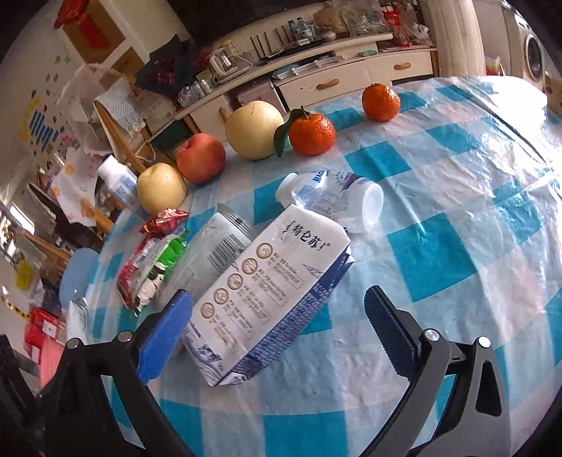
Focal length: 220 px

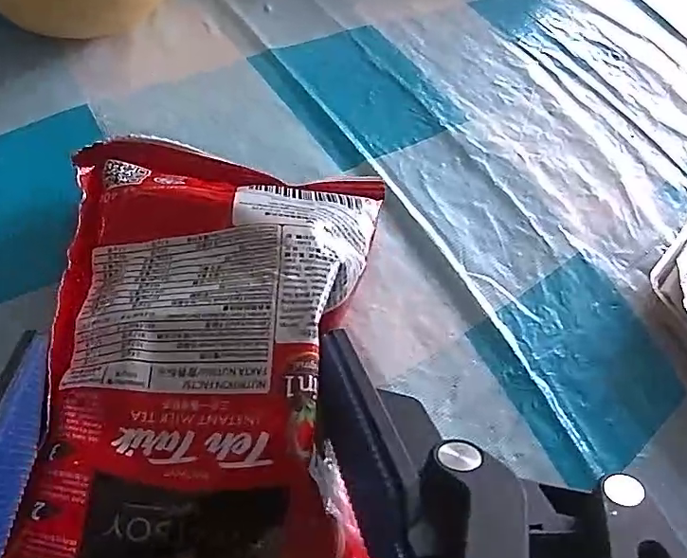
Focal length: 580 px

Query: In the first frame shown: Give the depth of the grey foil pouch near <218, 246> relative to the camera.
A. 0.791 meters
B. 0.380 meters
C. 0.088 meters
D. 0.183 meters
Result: D
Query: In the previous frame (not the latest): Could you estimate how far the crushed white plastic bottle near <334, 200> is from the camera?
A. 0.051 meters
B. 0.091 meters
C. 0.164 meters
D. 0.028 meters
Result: C
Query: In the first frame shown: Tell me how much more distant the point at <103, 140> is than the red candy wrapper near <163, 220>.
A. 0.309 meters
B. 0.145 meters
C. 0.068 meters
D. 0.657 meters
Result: D
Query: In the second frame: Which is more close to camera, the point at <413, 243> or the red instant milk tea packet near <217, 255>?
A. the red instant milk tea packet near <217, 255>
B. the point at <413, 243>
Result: A
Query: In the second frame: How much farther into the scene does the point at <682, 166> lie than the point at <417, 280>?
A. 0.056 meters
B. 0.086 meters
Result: A
